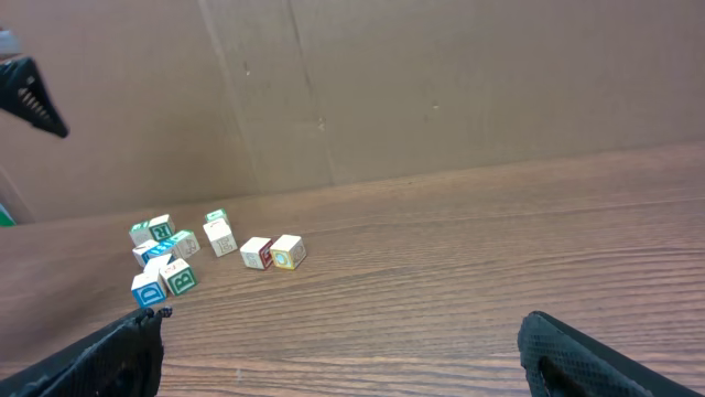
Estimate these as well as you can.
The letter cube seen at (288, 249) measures 46 millimetres across.
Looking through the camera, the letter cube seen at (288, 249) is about 432 millimetres away.
